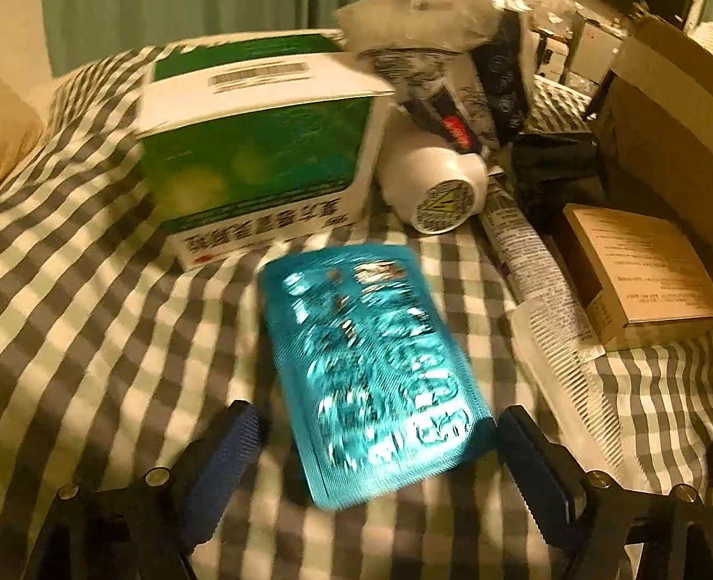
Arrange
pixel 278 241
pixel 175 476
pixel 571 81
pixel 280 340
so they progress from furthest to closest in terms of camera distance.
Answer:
pixel 571 81
pixel 278 241
pixel 280 340
pixel 175 476

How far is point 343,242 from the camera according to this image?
16.1 centimetres

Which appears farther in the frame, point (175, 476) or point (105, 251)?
point (105, 251)

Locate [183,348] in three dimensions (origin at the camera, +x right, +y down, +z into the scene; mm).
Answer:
(-65, 21, 117)

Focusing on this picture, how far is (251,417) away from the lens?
98mm

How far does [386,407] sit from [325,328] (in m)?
0.033

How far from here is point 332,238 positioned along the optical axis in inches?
6.43

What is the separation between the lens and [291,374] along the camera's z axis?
107mm

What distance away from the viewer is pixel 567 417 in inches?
4.41

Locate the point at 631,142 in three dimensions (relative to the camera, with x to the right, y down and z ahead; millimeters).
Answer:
(165, -96, 148)

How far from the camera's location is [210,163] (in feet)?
0.349

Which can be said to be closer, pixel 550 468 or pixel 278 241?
pixel 550 468

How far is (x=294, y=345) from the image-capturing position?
0.113 m

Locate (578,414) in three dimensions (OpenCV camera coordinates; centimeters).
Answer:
(9.0, 4.9, 11.3)

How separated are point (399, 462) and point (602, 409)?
9.5 centimetres

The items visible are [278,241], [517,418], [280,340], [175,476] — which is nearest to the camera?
[175,476]

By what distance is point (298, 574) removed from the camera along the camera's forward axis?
0.253 feet

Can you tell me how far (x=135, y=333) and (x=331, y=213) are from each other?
0.101m

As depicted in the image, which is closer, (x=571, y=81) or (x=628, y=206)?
(x=628, y=206)

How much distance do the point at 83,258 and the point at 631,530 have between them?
0.629 feet

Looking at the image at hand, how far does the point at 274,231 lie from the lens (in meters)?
0.152

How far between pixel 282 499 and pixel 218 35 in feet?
1.968

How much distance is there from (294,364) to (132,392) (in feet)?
0.209
